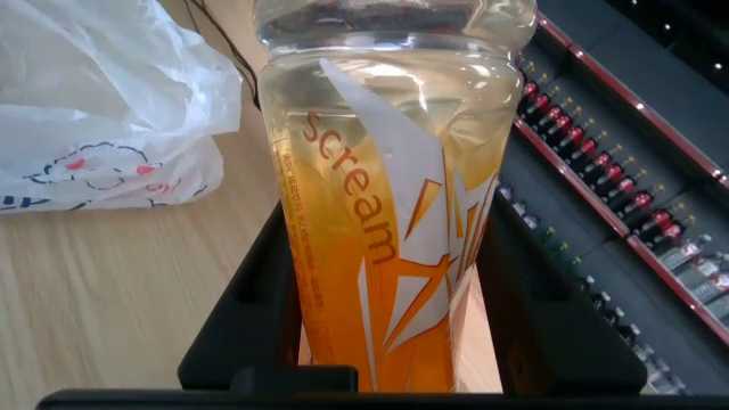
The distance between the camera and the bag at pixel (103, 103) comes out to 28 cm.
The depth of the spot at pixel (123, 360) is 19 cm.
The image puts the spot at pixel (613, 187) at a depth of 153 cm.
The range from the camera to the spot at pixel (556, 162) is 163 cm.
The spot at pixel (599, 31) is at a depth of 166 cm.
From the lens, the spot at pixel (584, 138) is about 159 cm away.
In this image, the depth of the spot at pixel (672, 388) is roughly 144 cm.
